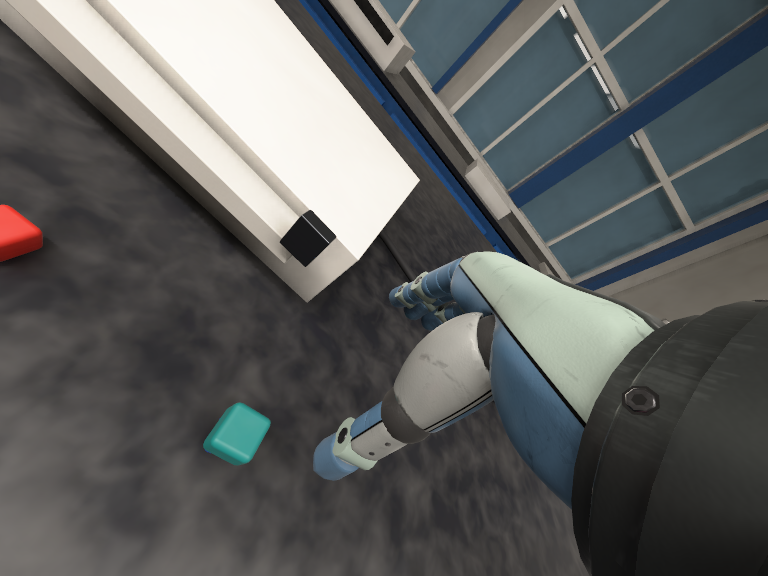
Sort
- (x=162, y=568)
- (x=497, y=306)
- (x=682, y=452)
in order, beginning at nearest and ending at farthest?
1. (x=682, y=452)
2. (x=497, y=306)
3. (x=162, y=568)

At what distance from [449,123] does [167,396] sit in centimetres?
327.3

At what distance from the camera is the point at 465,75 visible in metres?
2.830

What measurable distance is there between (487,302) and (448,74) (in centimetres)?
331.2

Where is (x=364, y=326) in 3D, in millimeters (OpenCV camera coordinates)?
(-35, 70, 498)

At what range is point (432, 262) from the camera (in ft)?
2.751

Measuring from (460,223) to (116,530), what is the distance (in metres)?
1.281

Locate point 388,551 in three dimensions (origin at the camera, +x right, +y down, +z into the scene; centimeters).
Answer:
(0.6, 32.5, 33.9)

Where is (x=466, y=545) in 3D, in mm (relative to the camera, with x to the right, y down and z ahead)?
(128, 399, 426)

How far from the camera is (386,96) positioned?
6.987ft

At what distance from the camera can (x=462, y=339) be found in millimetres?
74

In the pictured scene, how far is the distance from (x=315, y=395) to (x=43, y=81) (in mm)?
491

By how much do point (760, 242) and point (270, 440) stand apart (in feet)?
15.628

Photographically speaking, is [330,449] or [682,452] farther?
[330,449]

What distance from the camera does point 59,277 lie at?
0.821ft

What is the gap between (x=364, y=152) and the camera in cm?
53.9

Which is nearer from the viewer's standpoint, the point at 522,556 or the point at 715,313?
the point at 715,313

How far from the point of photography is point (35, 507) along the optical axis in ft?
0.618

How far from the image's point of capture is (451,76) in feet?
8.608

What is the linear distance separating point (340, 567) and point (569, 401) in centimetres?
38.3

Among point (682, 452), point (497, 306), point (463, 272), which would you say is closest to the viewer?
point (682, 452)

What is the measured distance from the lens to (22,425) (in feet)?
0.656

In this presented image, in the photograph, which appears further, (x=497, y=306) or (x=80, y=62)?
(x=80, y=62)
